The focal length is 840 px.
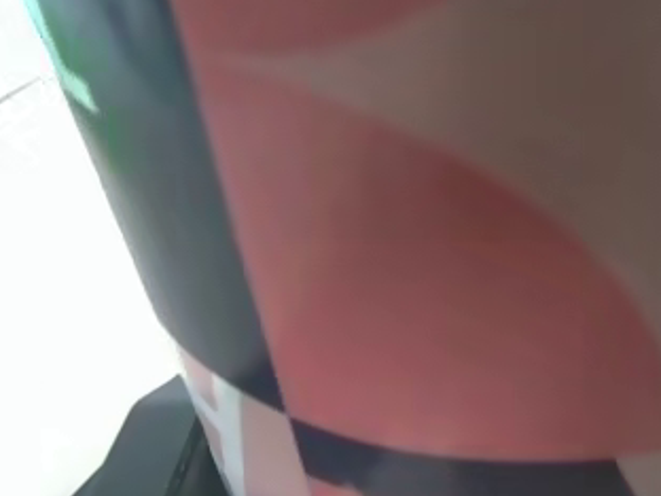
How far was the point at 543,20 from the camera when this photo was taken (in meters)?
0.041

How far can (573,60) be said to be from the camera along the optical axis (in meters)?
0.041

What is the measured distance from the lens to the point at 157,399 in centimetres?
7.5

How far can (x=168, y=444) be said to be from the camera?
0.069 m

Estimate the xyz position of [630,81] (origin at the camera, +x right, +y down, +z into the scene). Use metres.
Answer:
(0.015, -0.008, 0.042)

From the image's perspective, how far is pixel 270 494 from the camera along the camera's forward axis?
5.9 cm

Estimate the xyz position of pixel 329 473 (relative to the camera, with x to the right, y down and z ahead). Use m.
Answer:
(0.000, 0.015, 0.055)

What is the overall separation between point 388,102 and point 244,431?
0.082 ft

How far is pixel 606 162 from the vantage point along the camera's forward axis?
0.044 m

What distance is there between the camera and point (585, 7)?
1.57 inches

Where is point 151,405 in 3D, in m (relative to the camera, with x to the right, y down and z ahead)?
(-0.015, 0.014, 0.074)

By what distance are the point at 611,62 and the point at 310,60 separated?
1.5cm

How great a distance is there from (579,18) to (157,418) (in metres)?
0.049

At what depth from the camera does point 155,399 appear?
2.94 inches

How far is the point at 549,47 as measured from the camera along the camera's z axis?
0.041 metres
